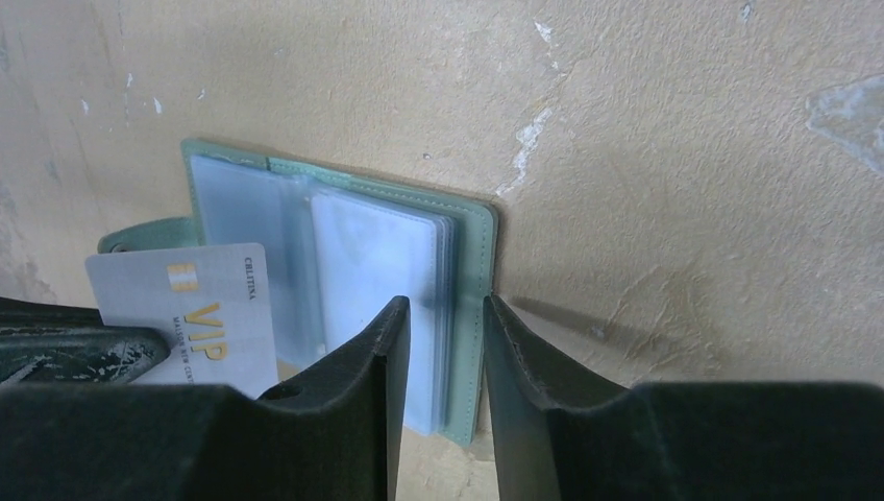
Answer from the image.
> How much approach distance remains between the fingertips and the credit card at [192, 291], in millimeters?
11mm
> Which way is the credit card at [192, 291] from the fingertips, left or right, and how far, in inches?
left 3.6in
